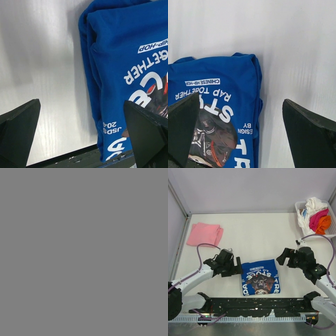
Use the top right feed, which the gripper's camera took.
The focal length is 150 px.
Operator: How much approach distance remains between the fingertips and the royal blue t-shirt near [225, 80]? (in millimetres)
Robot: 109 mm.
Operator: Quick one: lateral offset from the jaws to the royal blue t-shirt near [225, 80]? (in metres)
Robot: 0.028 m to the left.
